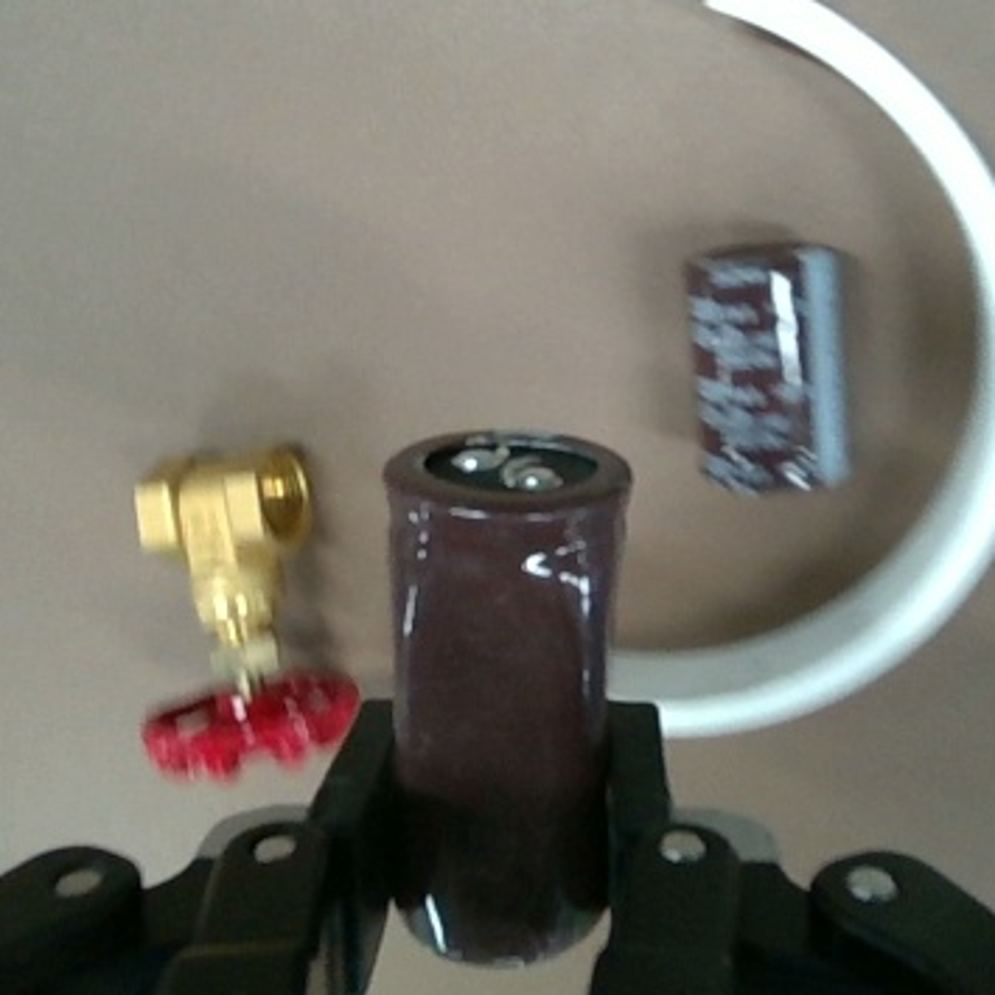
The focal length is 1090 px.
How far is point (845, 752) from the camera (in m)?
0.260
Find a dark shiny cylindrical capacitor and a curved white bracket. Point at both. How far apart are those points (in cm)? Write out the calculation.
Dark shiny cylindrical capacitor: pixel (503, 688), depth ≈ 12.8 cm
Curved white bracket: pixel (985, 407), depth ≈ 22.6 cm
Gap in the image plane ≈ 10.0 cm
Depth gap = 22.6 - 12.8 = 9.8 cm
Straight-line distance = √(gap in the image plane² + depth gap²) = √(10.0² + 9.8²) = 14.0 cm
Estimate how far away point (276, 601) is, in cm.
26.6
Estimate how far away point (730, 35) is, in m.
0.219
